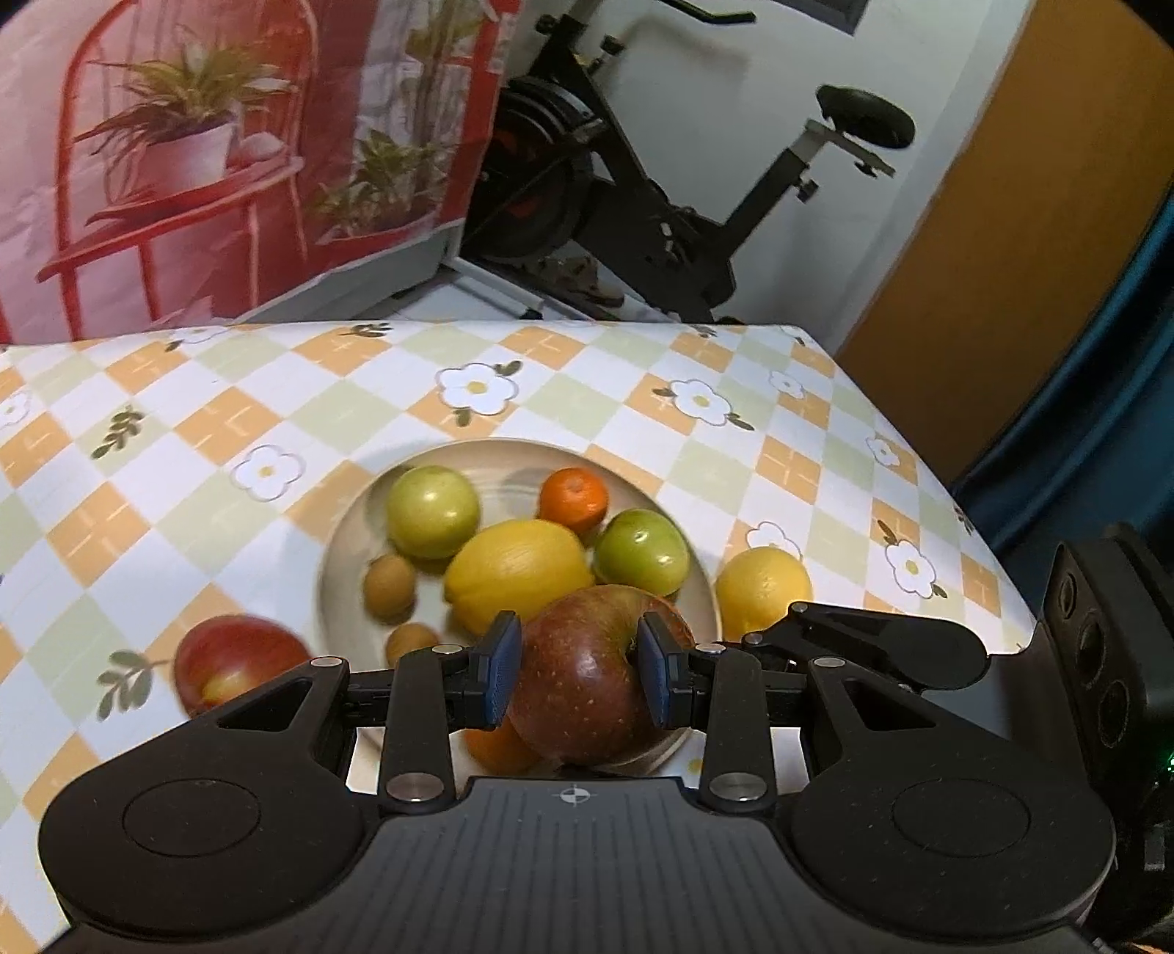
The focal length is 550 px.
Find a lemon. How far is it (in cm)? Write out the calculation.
Location: (517, 573)
Endpoints: (444, 599), (581, 544)
Size in pixels = √((581 - 444)² + (599 - 544)²) = 148 px
Real size ≈ 6.5 cm
Distance = focal length × real size / size in pixels = 550 × 6.5 / 148 = 24.2 cm
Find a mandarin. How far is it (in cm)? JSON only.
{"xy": [574, 501], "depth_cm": 29.2}
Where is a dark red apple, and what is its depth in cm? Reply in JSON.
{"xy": [587, 674], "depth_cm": 14.9}
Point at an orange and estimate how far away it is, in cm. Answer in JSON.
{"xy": [499, 748], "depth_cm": 19.3}
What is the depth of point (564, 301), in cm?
138.8
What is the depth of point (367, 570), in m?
0.26
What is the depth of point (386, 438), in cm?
32.6
